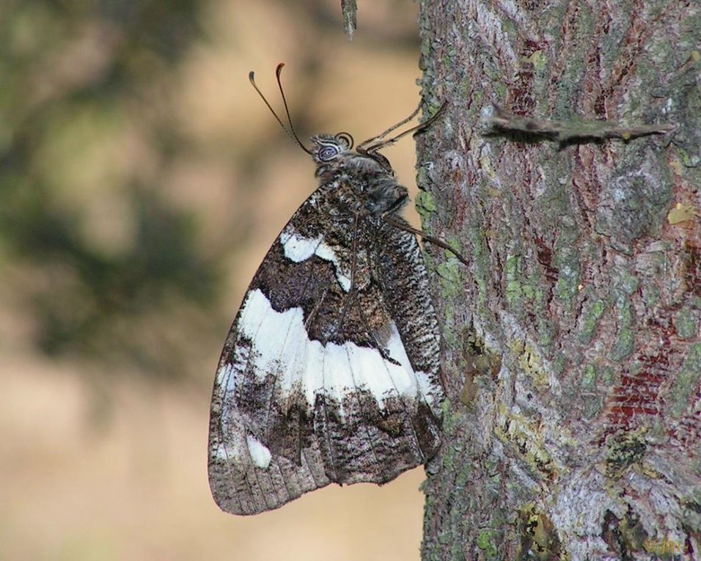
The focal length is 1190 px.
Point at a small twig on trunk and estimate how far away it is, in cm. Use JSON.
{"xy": [570, 128], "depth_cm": 11.8}
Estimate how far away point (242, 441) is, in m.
0.144
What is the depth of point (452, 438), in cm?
13.7
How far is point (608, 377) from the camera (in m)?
0.121
